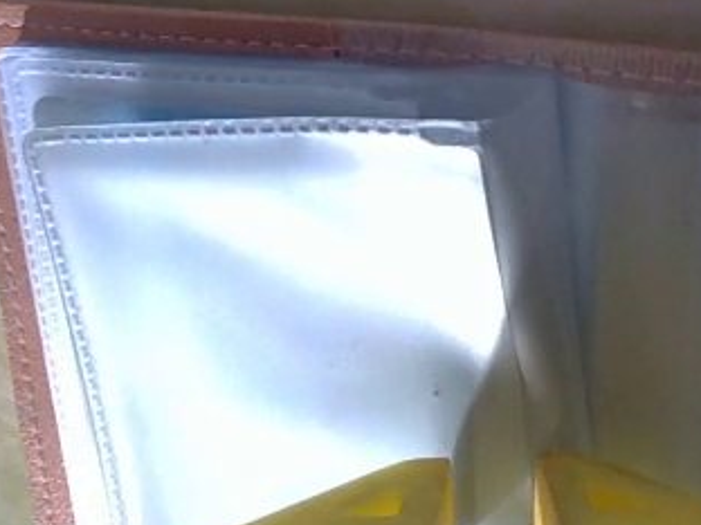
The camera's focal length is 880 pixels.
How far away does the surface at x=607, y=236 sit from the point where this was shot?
Looks like 8.4 centimeters.
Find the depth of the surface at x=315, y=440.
The surface at x=315, y=440 sits about 10.7 centimeters away.
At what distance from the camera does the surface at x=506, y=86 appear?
Close to 8.2 centimeters.
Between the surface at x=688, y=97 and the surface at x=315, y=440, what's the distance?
5.8 centimeters or so.
